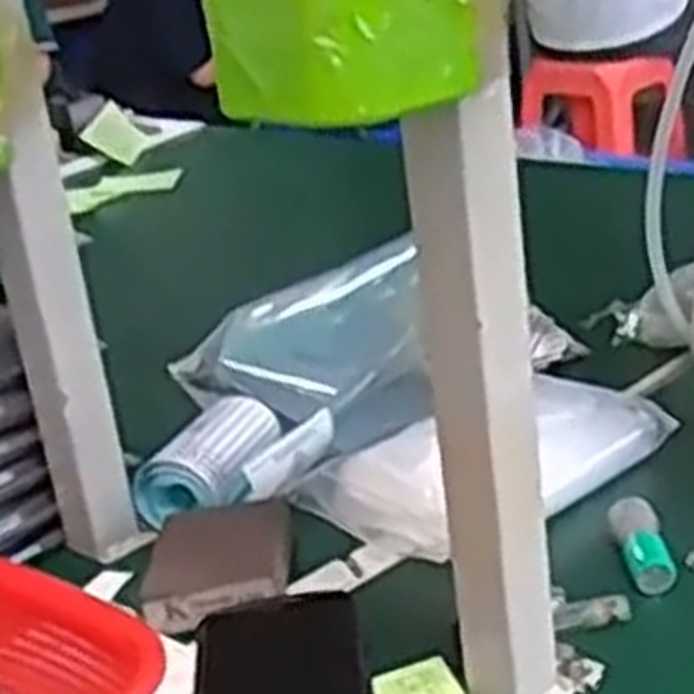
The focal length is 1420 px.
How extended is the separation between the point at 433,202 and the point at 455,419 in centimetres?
9.1

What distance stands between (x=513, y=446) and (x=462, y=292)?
2.95 inches

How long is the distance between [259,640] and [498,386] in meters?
0.208

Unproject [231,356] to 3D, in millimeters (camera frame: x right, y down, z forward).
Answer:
(-83, 8, 1039)

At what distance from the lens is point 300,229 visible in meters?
2.080

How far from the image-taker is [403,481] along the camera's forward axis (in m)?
0.797

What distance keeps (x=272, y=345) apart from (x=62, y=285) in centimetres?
26.8

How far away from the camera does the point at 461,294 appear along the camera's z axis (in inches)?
21.30

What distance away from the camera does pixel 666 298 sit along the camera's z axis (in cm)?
102.2

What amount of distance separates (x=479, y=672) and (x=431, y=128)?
24.7 centimetres

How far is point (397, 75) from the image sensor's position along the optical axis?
1.522ft

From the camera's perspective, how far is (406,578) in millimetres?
763

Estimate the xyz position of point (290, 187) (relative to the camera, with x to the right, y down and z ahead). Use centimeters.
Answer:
(-7.6, -22.1, 205.3)

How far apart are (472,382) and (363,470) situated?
264 mm

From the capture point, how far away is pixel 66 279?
78.3cm

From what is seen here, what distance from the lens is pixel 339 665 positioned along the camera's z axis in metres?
0.655

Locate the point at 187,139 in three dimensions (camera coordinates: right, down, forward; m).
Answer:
(-0.210, -0.274, 1.978)

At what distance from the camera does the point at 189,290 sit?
2029 mm
